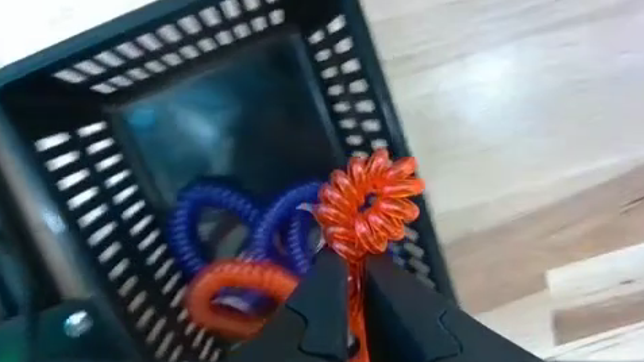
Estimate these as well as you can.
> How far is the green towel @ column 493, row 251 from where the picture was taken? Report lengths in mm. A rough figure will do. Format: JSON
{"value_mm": null}
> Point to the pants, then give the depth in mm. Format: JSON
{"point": null, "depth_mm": null}
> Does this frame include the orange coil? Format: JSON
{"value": true}
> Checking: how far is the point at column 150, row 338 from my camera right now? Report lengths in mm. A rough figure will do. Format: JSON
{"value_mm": 155}
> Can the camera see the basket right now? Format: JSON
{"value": true}
